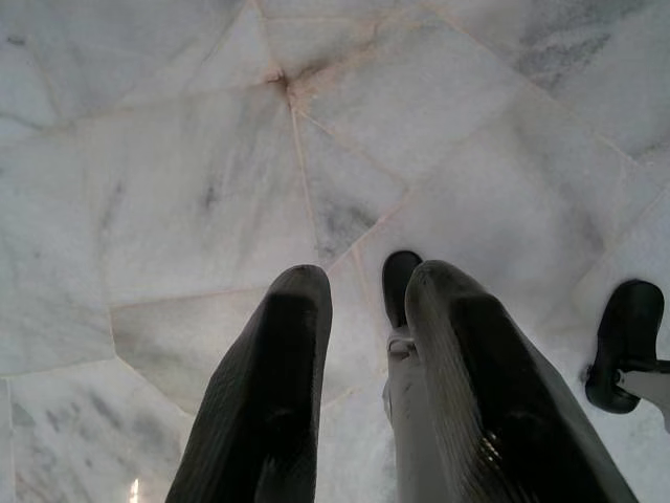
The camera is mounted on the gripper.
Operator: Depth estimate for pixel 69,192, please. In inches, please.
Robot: Close to 29 in.
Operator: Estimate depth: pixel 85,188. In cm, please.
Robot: About 73 cm from the camera.
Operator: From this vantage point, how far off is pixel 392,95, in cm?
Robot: It's 66 cm away.
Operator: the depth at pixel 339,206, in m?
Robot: That's 0.67 m.
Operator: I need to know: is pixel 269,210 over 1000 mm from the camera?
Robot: No
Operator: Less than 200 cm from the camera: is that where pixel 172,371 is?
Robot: Yes
